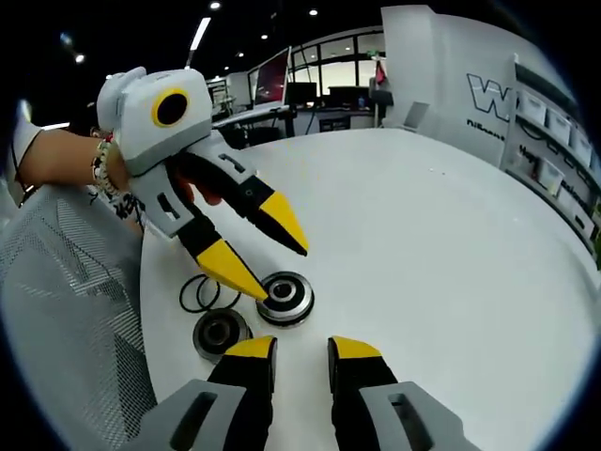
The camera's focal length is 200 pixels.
How far away does pixel <453, 231> sit from the point where this was shot?
21.3 centimeters.
How much is the distance from pixel <385, 202> to pixel <328, 161>?
19.5 centimeters.
Estimate the distance between the camera and pixel <295, 186>.
31.3 centimeters.
how far between pixel <177, 269> and pixel <397, 274>
22.4 centimeters.
